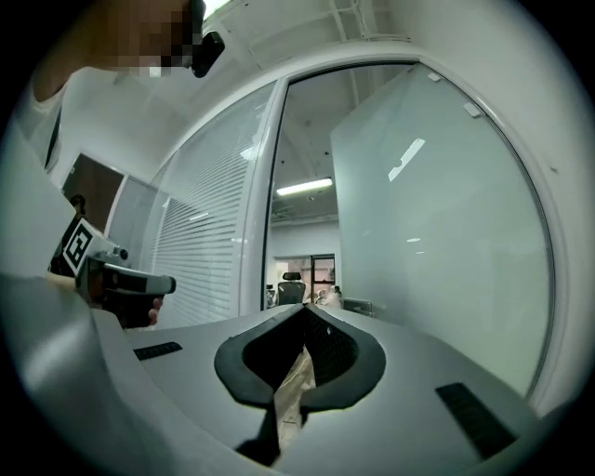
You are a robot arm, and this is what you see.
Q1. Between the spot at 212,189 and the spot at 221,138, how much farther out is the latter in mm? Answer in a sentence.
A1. The depth of the spot at 221,138 exceeds that of the spot at 212,189 by 113mm.

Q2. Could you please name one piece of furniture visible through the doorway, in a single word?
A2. Chair

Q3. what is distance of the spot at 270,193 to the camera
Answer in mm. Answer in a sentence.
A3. In camera coordinates, the spot at 270,193 has a depth of 392mm.

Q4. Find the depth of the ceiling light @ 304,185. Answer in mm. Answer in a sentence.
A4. The camera is separated from the ceiling light @ 304,185 by 2708mm.

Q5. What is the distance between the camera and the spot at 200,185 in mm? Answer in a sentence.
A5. The spot at 200,185 is at a depth of 558mm.

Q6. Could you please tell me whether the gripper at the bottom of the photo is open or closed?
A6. The gripper looks closed, with its dark jaws meeting at the tips.

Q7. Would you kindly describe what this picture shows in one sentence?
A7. A fisheye view from a gripper shows an indoor office space with glass partitions, window blinds, an open doorway to another room, and a person's hand near a dark handheld device with a black-and-white square marker beside it.

